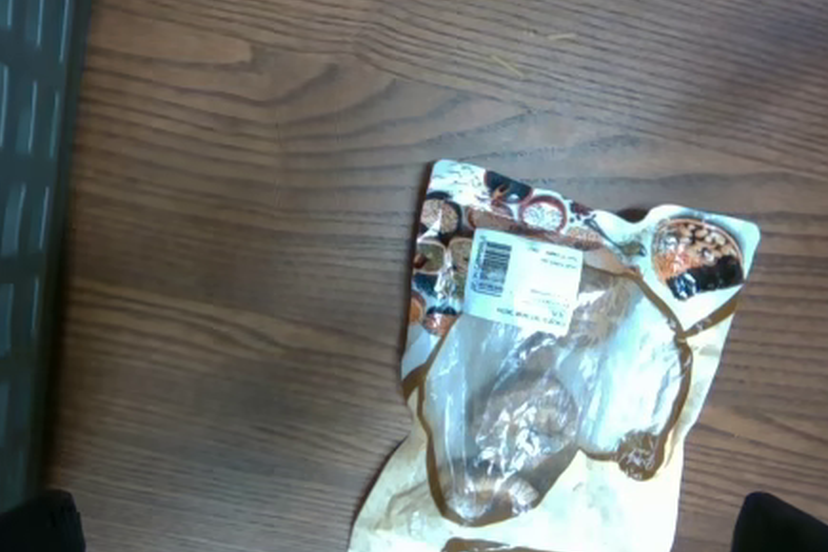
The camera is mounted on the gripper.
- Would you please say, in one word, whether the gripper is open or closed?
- Open
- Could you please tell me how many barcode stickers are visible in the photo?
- Just one
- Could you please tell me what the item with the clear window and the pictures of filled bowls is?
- It is a food packaging bag.
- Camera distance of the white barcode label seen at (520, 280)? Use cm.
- About 27.4 cm.
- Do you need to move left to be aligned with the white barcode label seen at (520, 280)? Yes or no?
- No.
